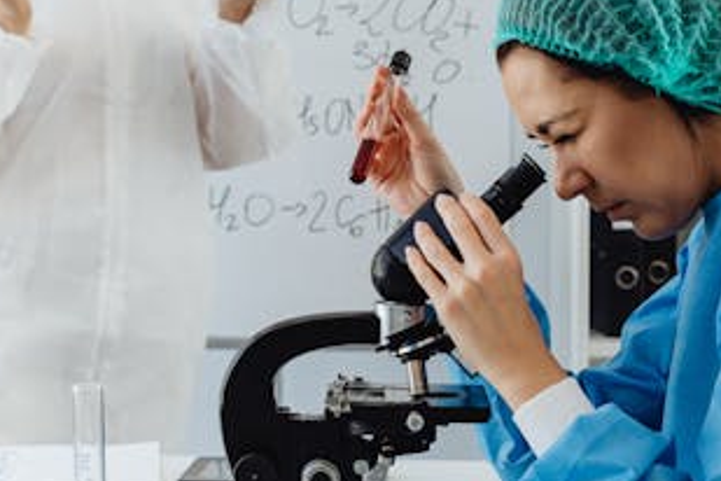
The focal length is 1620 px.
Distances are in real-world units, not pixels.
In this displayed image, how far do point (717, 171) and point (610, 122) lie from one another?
5.0 inches

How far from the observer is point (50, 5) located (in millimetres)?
2266

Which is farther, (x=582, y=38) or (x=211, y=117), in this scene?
(x=211, y=117)

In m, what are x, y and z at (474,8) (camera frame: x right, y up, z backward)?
(0.20, 0.41, -2.87)

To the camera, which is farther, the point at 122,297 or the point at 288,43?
the point at 288,43

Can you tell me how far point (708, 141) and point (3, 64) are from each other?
103 centimetres

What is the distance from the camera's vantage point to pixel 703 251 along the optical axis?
1433 mm

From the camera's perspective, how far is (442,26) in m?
2.88

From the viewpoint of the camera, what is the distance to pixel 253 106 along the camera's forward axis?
7.56ft

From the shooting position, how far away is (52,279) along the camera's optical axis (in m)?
2.24

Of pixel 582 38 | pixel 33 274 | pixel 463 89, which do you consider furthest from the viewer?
pixel 463 89

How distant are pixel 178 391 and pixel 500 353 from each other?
41.1 inches

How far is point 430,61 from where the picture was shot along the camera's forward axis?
9.43ft

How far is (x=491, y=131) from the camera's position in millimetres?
2899

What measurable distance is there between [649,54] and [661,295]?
1.27 ft

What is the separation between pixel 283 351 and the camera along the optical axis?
1526 mm

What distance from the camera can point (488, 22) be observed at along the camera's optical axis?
2.87 meters

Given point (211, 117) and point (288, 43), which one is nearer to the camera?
point (211, 117)

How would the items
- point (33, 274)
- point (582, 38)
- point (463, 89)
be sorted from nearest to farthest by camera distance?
point (582, 38)
point (33, 274)
point (463, 89)

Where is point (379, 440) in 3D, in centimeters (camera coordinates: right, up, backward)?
(2, -18, -149)

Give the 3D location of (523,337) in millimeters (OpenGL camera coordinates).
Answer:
(136, -80, -1366)

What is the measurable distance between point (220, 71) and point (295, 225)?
0.66 meters

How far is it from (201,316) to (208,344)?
585 mm
